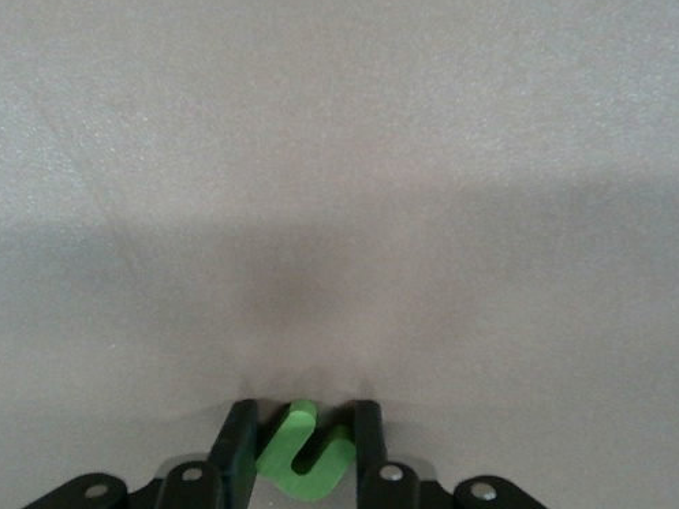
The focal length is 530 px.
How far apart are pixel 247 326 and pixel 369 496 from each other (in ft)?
0.202

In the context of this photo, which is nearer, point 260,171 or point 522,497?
point 522,497

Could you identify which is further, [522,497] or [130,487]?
[130,487]

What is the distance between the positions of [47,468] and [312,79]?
141 millimetres

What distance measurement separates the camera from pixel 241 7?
0.141 metres

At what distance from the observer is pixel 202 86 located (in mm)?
144

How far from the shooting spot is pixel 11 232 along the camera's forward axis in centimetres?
15.1

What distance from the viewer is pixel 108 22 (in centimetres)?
14.2

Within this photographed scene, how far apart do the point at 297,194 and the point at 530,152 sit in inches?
2.57

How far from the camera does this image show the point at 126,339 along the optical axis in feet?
0.506

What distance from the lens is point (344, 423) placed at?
156 millimetres

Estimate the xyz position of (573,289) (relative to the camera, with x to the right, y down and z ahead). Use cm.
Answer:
(6.6, 1.0, 15.0)

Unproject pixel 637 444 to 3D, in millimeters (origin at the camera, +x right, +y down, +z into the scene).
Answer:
(88, 56, 155)

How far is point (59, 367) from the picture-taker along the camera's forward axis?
6.14 inches

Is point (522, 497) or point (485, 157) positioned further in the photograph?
point (485, 157)

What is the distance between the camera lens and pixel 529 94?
143 mm

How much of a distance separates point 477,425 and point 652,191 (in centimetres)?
8.2

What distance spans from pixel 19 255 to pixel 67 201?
2.2cm

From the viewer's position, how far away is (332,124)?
14.5 cm

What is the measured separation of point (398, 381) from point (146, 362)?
74 mm

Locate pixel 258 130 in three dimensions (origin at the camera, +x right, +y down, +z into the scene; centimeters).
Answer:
(-2.2, -3.4, 14.6)
